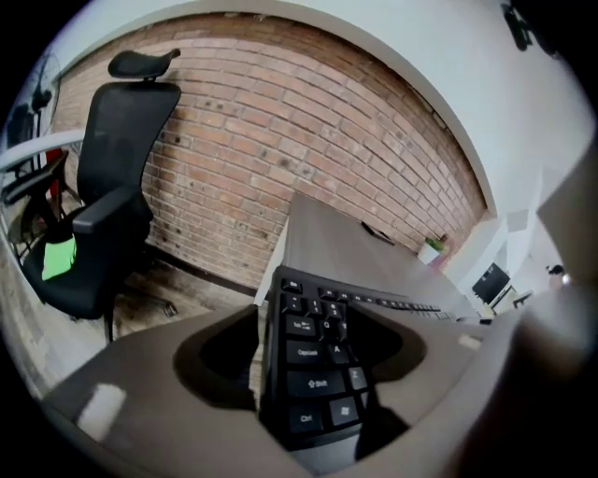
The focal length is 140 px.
What's the distance to the surface at (234, 147) from the camera position, in millimeters? A rough figure will do. Just the number.
=> 471
Which is at a greater distance from the camera, the surface at (301, 111) or the surface at (220, 232)?
=> surface at (220, 232)
Need depth of the surface at (371, 166) from the camera. Give it in millimeters. A rough figure will do. Just the number.
=> 527
The surface at (375, 160) or the surface at (220, 305), which one's closer?
=> surface at (375, 160)
